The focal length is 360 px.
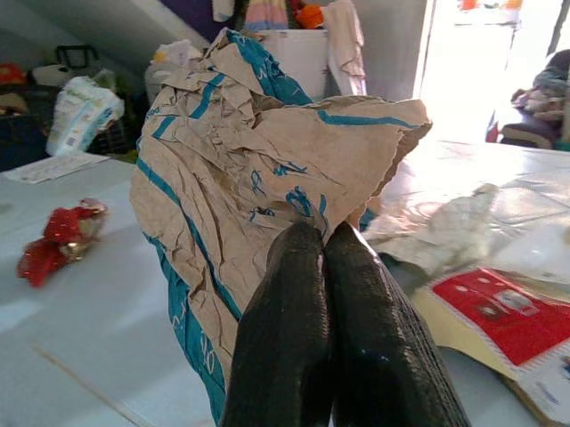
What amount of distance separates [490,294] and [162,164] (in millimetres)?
222

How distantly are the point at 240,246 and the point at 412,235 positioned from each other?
0.22 meters

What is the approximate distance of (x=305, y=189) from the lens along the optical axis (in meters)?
0.10

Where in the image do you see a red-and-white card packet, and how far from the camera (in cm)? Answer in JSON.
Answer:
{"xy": [493, 311], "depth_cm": 22.7}

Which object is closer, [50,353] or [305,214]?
[305,214]

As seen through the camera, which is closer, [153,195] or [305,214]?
[305,214]

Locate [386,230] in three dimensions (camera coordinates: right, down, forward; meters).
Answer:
(0.091, 0.020, 0.325)

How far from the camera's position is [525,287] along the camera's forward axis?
24.5 cm

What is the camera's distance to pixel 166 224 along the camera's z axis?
5.64 inches

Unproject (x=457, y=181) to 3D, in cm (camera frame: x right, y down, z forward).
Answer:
(24.1, -3.8, 50.3)

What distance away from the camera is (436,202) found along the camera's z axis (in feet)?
1.43

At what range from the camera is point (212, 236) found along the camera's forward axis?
0.415 feet

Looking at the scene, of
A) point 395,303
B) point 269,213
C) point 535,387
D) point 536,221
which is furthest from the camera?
point 536,221

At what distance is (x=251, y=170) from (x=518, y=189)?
1.516 ft

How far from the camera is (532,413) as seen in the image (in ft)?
0.61

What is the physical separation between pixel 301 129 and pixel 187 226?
5.7 centimetres

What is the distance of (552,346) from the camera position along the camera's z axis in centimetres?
20.0

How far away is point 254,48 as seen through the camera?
0.14 meters
